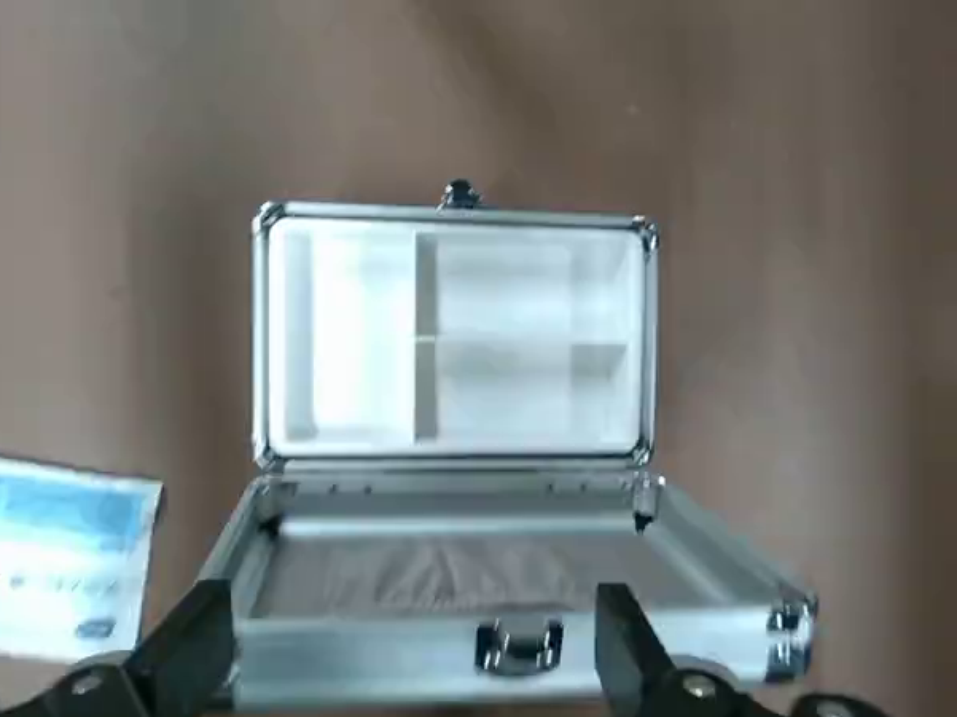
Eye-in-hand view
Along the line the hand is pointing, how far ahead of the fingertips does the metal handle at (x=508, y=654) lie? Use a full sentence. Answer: Measured along the approach axis, the fingertips are short of the metal handle at (x=508, y=654) by 6.7 centimetres.
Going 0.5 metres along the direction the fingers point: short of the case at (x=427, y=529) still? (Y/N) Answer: N.
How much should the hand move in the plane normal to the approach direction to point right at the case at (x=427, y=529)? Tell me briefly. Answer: Move the gripper 0.9 centimetres left and 6.0 centimetres down.
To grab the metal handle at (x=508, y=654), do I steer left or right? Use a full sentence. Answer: To reach the metal handle at (x=508, y=654), the hand has to go right.
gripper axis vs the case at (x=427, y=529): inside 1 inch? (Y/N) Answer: N.
